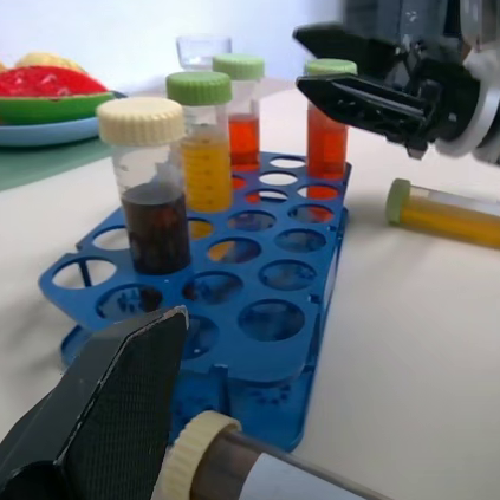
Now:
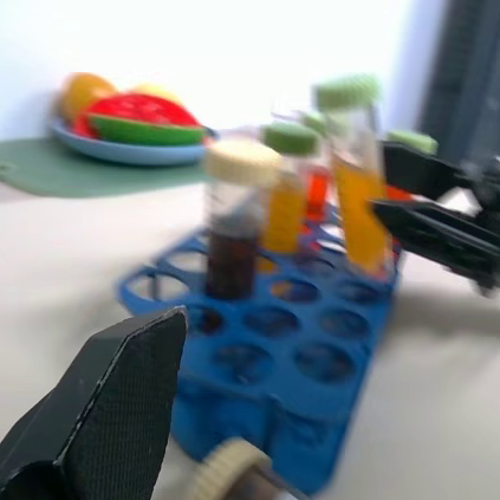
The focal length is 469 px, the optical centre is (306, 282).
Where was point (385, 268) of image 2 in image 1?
[329, 209]
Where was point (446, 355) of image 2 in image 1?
[400, 283]
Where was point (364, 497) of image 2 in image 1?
[340, 440]
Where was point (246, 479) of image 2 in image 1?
[216, 448]
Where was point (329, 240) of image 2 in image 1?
[266, 190]
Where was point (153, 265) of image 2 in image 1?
[77, 251]
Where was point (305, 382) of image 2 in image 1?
[258, 342]
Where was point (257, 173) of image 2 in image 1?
[163, 131]
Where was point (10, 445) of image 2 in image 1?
on the gripper
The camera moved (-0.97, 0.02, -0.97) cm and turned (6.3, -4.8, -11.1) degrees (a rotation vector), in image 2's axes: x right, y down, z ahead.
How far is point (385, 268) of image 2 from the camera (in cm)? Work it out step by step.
Match in image 1: (329, 209)
Lens distortion: small
With the camera's turn undone = (329, 209) rotated by (-6.3, 4.8, 11.1) degrees = (377, 270)
Shift in x = 377 - 385 = -8 px, too small to triangulate
Depth by eye ~ 29.1 cm
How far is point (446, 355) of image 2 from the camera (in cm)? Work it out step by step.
Match in image 1: (400, 283)
Lens distortion: small
With the camera's turn undone = (400, 283) rotated by (-6.3, 4.8, 11.1) degrees = (435, 358)
Shift in x = 435 - 446 = -11 px
Pixels from centre = 435 - 306 = 129 px
Depth = (focal length * move right - pixels from centre * move ahead) / shift = (469 * (-0.97) - 129 * (-0.97)) / (-11) = (-454.93 - (-125.13)) / (-11) = -329.8 / (-11) = 30.0 cm
